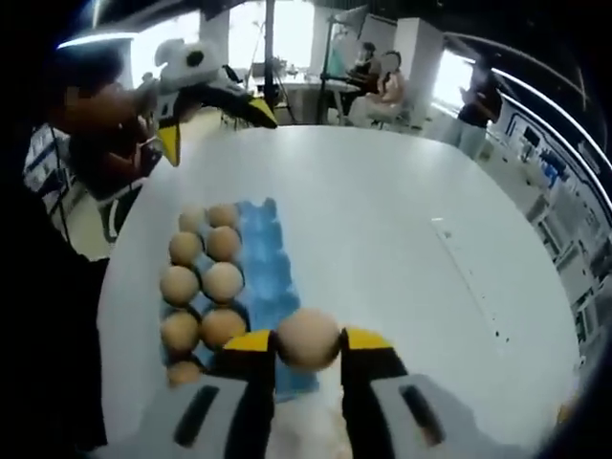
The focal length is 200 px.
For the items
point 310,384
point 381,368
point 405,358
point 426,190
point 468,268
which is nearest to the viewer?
point 381,368

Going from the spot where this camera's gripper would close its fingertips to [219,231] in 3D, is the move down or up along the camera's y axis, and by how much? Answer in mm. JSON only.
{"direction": "up", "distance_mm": 59}

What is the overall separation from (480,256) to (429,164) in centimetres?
33.1

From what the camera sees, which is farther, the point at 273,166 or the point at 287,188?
the point at 273,166

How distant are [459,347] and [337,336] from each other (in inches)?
8.12

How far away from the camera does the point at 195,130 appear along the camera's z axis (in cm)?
232.0

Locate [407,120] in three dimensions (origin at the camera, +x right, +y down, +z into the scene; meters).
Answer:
(1.084, -1.257, 1.748)

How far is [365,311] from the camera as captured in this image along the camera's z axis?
0.206 meters

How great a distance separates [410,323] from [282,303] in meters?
0.149

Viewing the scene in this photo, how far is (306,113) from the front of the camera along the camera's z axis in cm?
196.8

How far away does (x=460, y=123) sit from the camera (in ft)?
4.264

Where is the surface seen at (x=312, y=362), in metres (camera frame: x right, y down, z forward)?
(0.002, 0.064, 0.086)

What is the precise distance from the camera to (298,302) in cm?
17.8

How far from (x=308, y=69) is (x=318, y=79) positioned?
144.8cm

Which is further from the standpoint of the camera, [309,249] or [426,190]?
[426,190]

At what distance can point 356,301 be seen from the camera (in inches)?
8.38

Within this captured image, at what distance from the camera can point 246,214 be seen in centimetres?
25.2

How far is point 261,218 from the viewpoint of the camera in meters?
0.260

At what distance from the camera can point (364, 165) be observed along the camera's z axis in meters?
0.419

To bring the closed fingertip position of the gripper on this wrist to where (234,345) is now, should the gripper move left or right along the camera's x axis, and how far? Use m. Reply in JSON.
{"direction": "left", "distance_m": 0.046}

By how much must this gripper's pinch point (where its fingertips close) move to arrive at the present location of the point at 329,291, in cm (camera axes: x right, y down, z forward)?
(1.2, 0.7, 9.2)

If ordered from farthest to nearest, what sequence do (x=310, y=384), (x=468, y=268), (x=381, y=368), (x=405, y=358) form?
(x=468, y=268) → (x=405, y=358) → (x=310, y=384) → (x=381, y=368)

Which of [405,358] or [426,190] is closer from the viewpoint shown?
[405,358]

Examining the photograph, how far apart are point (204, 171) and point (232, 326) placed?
13.55 inches

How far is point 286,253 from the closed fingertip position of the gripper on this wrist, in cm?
9.4

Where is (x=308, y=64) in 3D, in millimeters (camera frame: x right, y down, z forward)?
(-6, -2800, 2405)

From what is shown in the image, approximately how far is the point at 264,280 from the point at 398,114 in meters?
2.227
